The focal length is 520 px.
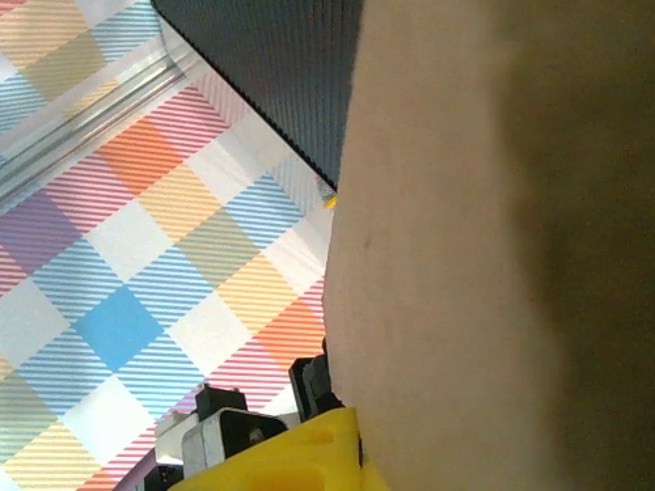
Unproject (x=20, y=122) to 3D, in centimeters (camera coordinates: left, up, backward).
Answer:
(37.5, 15.1, -64.1)

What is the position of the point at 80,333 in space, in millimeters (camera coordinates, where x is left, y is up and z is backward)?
(336, -120, -713)

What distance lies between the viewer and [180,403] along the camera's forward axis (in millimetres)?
724

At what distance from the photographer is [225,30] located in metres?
0.26

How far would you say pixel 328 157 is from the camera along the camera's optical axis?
26.9 cm

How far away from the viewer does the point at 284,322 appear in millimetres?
760

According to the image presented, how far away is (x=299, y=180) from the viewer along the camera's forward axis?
0.62m

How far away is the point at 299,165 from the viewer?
57.5cm

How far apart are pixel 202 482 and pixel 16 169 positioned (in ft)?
2.49

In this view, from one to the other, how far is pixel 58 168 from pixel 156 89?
0.18m

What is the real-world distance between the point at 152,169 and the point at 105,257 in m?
0.14

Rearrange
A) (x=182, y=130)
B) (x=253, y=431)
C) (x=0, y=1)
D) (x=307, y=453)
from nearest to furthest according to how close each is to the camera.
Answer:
(x=307, y=453) < (x=253, y=431) < (x=0, y=1) < (x=182, y=130)

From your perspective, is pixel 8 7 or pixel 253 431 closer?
pixel 253 431

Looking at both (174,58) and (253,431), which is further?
(174,58)

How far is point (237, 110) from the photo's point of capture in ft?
2.04

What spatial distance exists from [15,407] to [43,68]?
1.426ft

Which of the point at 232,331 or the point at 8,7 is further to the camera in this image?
the point at 232,331

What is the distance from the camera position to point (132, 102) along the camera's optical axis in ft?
2.44

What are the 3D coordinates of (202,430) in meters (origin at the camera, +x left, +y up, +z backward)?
(0.049, -0.072, -0.203)

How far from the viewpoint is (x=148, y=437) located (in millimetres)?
711

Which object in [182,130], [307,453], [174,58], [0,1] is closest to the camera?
[307,453]

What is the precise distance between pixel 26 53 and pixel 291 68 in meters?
0.45

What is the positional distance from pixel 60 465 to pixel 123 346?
170mm
